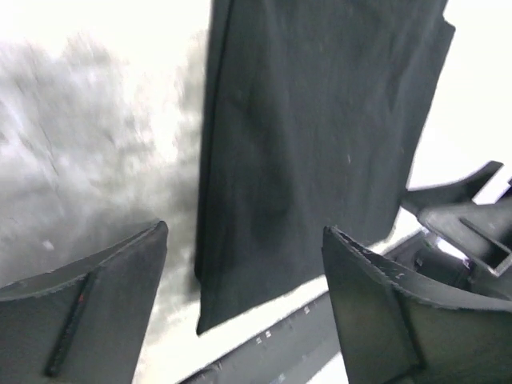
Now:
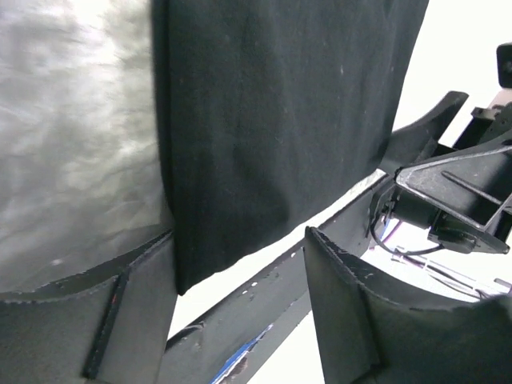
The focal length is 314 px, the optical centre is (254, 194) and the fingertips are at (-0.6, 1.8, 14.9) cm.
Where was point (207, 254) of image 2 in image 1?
[224, 303]
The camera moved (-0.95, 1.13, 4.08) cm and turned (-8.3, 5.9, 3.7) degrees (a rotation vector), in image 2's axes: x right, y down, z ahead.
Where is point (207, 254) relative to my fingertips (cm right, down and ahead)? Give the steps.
Match in image 1: (224, 303)
Lens distortion: small
With the camera's turn undone = (224, 303) rotated by (8.3, -5.9, -3.7) degrees = (198, 258)
Shift in x = 198 - 207 = -9 px, too small to triangulate
Estimated depth ≈ 15.1 cm
Right of the camera = (x - centre x) · depth / focal length = (207 - 254) · 15.1 / 314 = -2.3 cm
Down from the camera = (y - centre y) · depth / focal length = (254 - 194) · 15.1 / 314 = 2.9 cm
Offset = (right, down, depth) - fingertips = (-2.3, 2.9, 15.1) - (-0.6, 1.8, 14.9) = (-1.7, 1.1, 0.2) cm
Between the fingers? yes
